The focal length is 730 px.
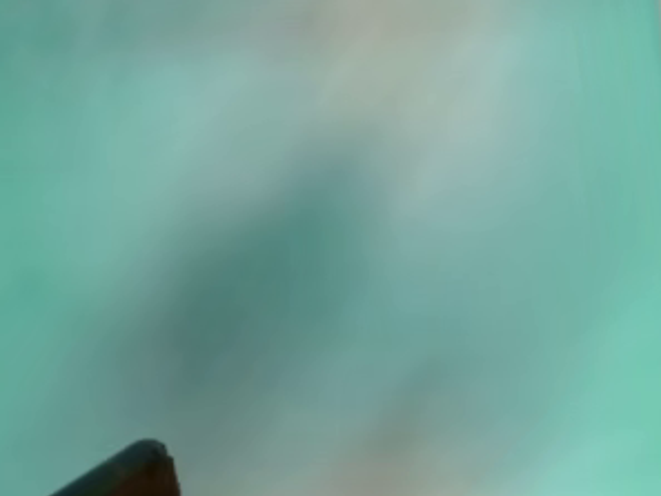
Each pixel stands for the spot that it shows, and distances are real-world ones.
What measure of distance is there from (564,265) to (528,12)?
8.0cm

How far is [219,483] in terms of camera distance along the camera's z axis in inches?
8.92

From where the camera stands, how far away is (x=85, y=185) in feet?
0.711

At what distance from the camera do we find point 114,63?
0.214 metres

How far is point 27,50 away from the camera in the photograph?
0.698ft

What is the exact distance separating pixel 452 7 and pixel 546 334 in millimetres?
106

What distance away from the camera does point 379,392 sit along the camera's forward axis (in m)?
0.225

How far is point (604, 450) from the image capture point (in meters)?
0.228

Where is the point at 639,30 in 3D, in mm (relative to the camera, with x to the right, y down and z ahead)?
(98, -69, 216)

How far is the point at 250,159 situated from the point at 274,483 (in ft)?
0.324

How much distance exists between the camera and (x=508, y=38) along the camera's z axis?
0.707 ft

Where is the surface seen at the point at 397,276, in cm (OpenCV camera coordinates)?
(2.1, 0.9, 22.2)

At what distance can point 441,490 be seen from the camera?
0.228 m

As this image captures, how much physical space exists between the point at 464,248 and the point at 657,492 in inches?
4.19

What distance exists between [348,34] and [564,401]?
0.438 feet

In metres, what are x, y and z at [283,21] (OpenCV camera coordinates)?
(-0.013, -0.067, 0.214)

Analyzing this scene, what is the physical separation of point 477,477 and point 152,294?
115mm

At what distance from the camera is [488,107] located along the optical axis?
217 mm
